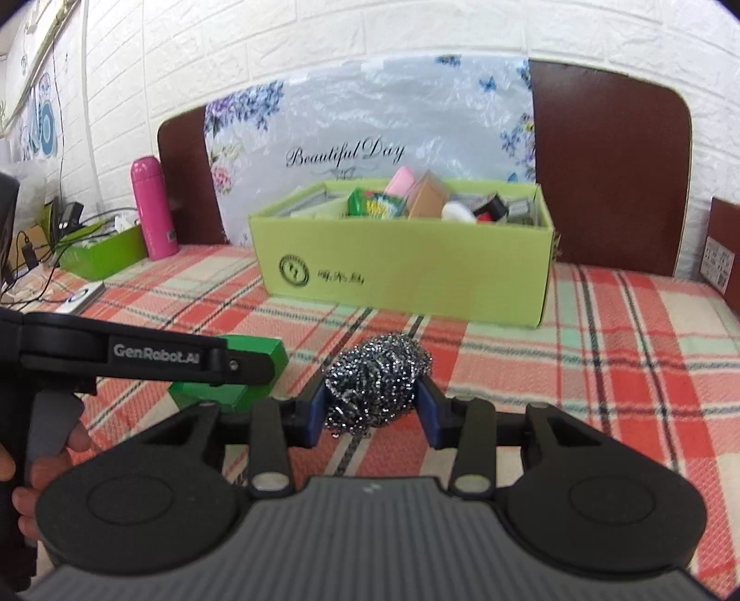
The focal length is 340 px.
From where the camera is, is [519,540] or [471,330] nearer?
[519,540]

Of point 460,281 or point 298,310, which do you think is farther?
point 298,310

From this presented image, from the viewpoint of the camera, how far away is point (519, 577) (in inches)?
1.30

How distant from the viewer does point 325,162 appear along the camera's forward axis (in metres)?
0.429

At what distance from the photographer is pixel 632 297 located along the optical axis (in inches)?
10.85

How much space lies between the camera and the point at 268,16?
363mm

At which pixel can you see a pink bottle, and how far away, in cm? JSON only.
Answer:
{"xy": [153, 208], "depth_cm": 51.9}

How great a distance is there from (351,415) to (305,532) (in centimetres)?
8.3

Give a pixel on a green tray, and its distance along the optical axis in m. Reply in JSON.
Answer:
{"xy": [102, 254], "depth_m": 0.475}

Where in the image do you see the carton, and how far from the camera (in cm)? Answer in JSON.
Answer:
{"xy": [403, 278], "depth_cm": 28.6}

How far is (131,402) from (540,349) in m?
0.335

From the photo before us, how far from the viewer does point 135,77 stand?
488mm

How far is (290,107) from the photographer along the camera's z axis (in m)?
0.405

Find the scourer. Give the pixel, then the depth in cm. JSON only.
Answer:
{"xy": [377, 384], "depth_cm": 13.0}

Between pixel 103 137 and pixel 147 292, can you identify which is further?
pixel 103 137

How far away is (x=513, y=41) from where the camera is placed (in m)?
0.290

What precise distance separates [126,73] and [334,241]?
0.717 metres

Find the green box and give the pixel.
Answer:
(259, 345)

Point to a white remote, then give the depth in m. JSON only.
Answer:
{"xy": [81, 296], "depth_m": 0.390}

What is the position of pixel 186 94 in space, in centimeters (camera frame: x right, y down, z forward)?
(-33.6, -37.4, 47.4)

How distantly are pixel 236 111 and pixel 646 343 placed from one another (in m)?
0.583

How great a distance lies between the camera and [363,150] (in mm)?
403

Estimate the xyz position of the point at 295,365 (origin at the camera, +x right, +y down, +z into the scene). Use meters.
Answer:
(-0.059, 0.050, 0.257)
